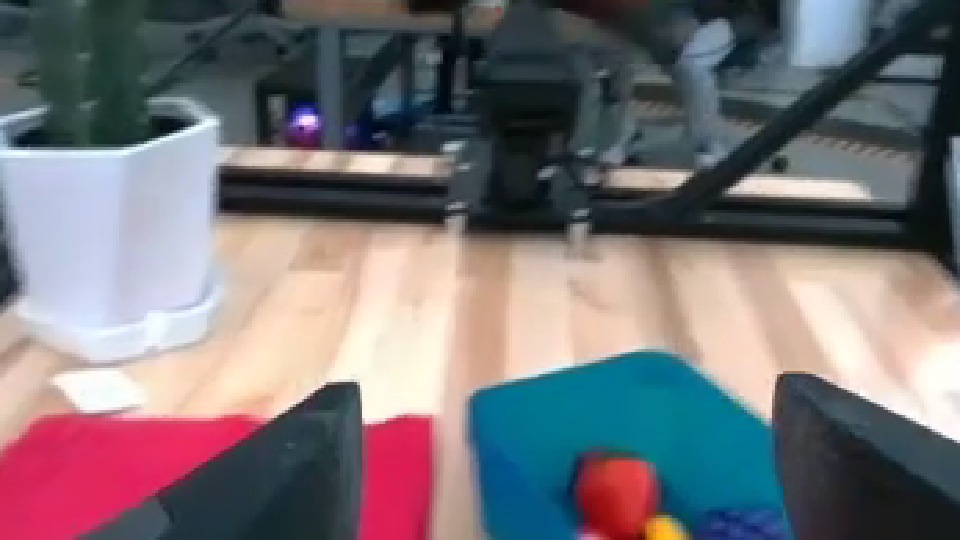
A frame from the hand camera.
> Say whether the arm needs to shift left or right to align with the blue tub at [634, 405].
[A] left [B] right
[B]
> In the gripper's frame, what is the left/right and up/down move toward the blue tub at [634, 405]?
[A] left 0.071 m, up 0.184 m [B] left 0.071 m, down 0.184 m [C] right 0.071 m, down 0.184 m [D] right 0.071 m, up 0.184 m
[C]
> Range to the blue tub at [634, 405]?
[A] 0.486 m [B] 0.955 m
[A]
